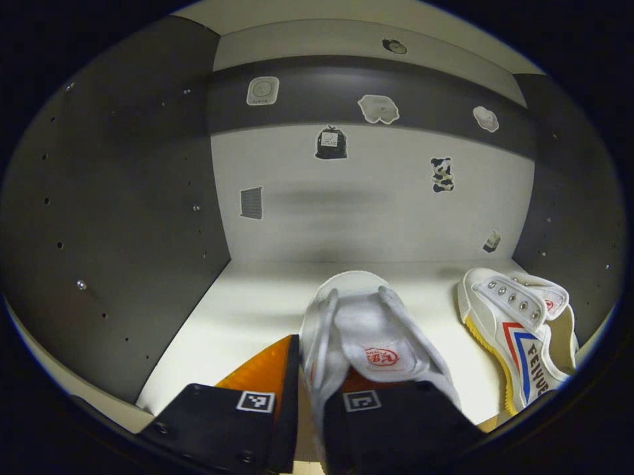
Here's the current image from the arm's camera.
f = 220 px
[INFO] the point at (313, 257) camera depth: 0.327 metres
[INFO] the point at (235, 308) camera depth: 0.223 metres
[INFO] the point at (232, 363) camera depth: 0.148 metres
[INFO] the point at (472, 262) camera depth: 0.306 metres
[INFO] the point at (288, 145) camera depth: 0.239 metres
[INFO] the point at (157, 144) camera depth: 0.137 metres
